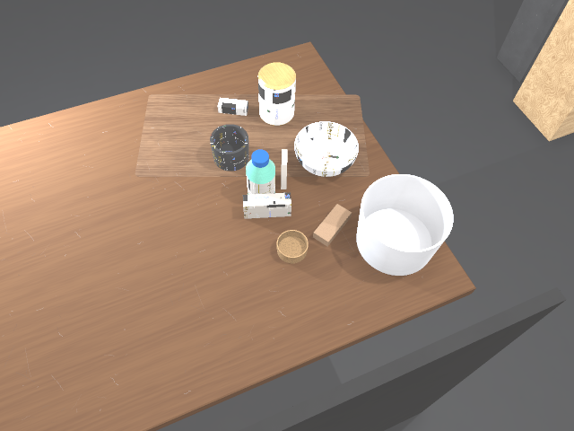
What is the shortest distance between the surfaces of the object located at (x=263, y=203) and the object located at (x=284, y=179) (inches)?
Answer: 1.4 inches
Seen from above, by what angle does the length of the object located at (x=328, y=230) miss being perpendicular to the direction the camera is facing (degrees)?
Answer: 54°
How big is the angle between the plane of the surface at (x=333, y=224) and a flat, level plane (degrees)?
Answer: 0°
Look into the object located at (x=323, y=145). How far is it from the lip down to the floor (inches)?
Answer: 1.6 inches
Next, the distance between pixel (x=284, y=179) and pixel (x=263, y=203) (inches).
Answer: 2.8 inches
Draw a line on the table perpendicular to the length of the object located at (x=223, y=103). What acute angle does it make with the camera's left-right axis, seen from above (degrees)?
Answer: 85°
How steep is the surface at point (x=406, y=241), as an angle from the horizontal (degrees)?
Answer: 0°
